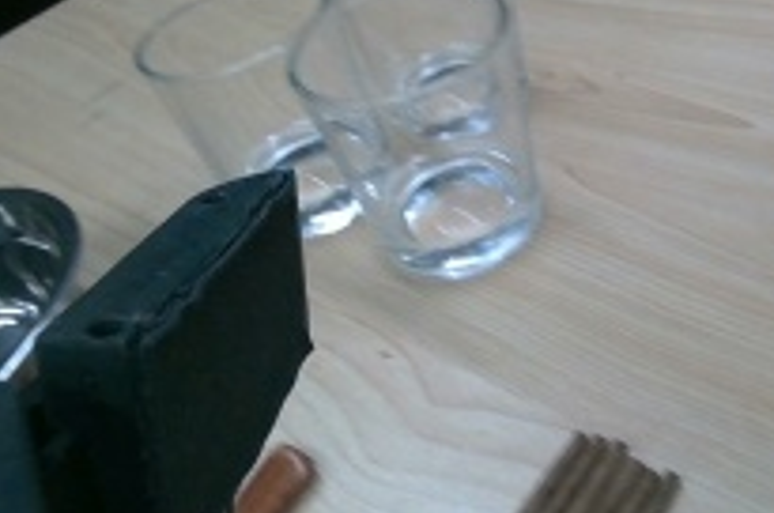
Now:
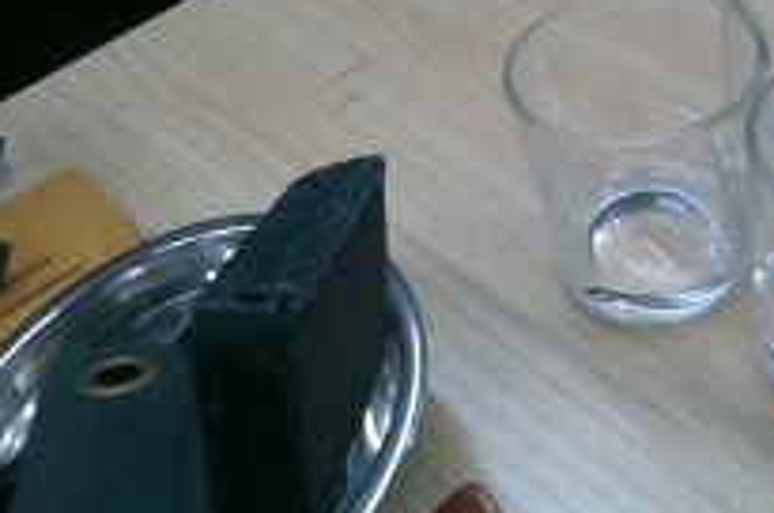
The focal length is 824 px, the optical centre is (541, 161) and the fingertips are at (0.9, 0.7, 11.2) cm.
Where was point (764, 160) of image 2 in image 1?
[311, 88]
